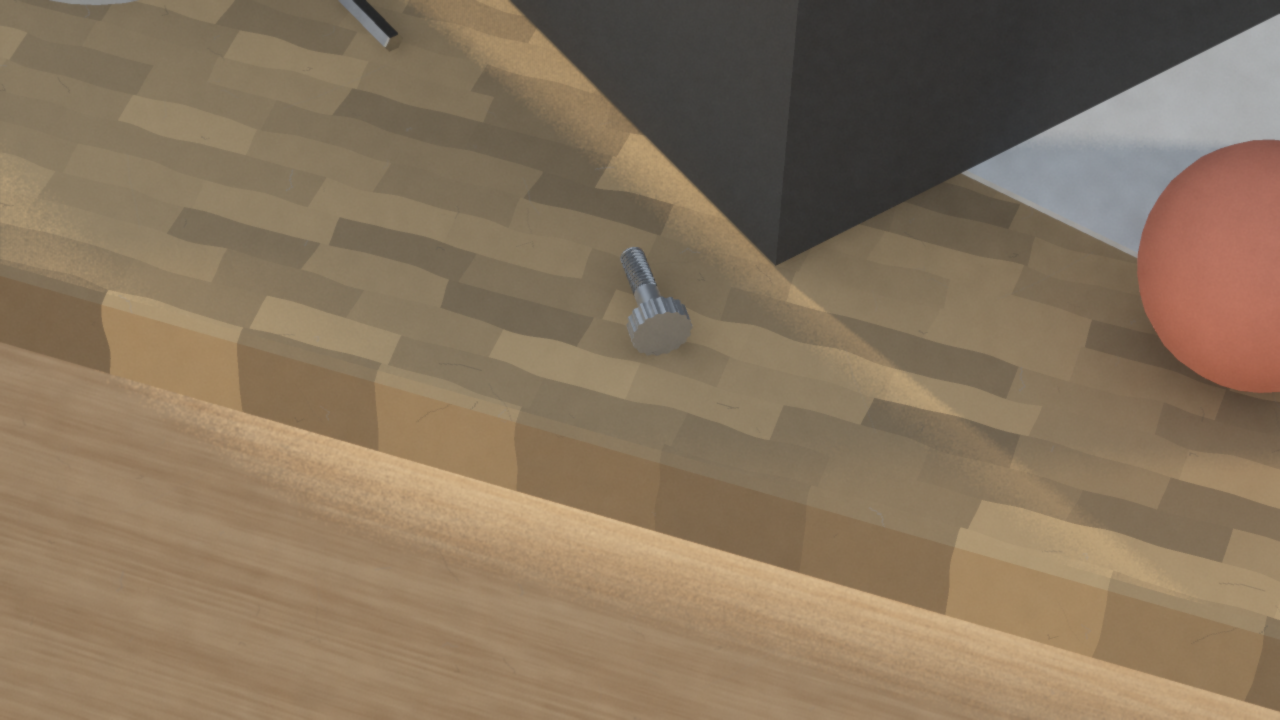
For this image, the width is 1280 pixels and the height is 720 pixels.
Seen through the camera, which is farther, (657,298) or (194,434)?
(194,434)

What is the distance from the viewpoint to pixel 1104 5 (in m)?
0.761

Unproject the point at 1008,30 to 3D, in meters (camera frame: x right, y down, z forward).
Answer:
(0.086, -0.077, 0.743)

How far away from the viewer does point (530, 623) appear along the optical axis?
1.477m

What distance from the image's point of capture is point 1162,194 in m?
0.711

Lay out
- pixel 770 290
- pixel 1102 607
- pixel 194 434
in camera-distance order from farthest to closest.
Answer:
1. pixel 194 434
2. pixel 770 290
3. pixel 1102 607

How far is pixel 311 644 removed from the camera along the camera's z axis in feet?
4.808

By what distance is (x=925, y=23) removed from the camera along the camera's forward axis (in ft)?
2.365

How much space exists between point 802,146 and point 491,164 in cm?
8.7

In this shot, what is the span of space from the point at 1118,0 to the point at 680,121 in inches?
4.32

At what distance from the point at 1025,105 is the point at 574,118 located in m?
0.110

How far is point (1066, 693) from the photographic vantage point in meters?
1.459

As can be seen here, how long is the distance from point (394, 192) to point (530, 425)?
0.080m

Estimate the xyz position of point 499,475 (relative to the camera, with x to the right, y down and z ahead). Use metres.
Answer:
(-0.032, 0.027, 0.733)

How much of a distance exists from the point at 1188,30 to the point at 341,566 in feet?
2.556

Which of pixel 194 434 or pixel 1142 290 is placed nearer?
pixel 1142 290

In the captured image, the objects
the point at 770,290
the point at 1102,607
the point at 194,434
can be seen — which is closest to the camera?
the point at 1102,607

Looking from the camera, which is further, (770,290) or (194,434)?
(194,434)

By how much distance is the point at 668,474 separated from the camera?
0.712 metres

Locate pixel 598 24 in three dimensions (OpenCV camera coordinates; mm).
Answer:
(-10, -82, 772)

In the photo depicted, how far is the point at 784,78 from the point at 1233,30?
15.5cm

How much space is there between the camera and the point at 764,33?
2.313ft

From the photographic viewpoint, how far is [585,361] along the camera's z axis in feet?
2.388
